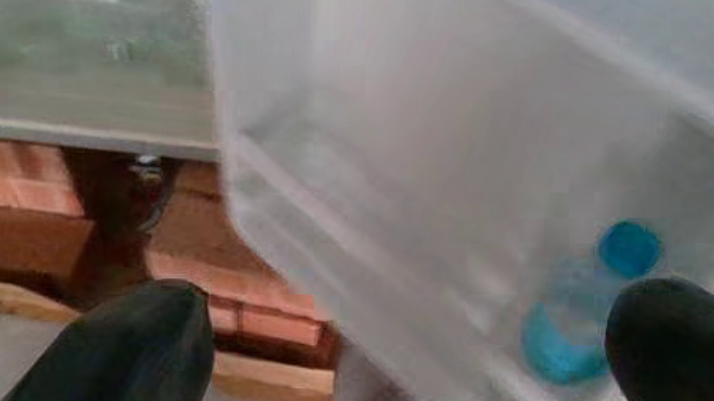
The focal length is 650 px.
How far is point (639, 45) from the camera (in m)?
0.258
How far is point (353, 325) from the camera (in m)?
0.534
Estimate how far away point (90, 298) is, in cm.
84.4
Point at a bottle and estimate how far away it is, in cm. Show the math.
Position in the image: (564, 325)
Opposite edges: (550, 379), (623, 221)
Apparent size = √((623 - 550)² + (379 - 221)²) = 174 px
Real size ≈ 10.9 cm
Depth = focal length × real size / apparent size = 650 × 10.9 / 174 = 40.7 cm
